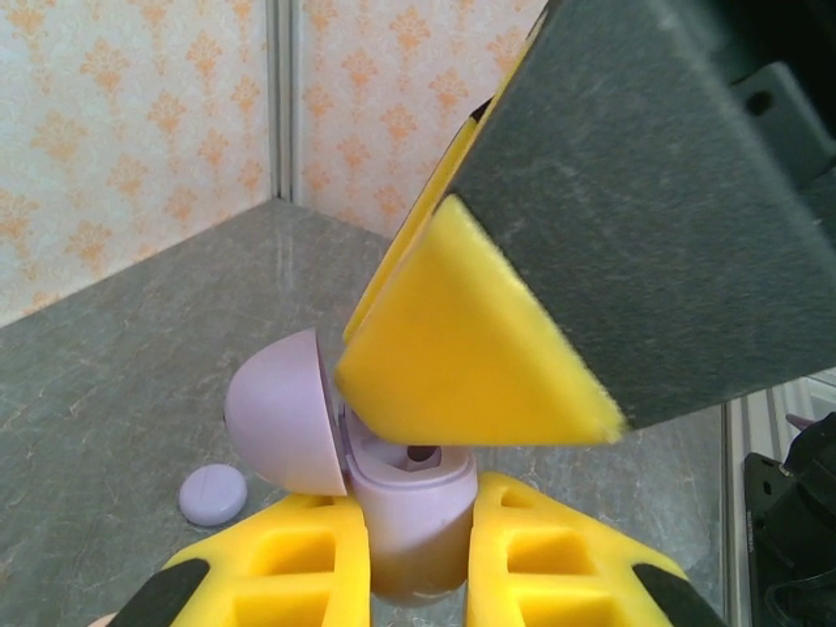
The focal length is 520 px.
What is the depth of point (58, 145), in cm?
54.3
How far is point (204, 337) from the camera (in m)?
0.56
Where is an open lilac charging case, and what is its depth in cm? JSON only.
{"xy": [408, 502], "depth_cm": 7.3}
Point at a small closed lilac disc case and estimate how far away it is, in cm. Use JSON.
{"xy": [212, 494], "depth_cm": 38.6}
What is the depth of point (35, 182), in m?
0.54
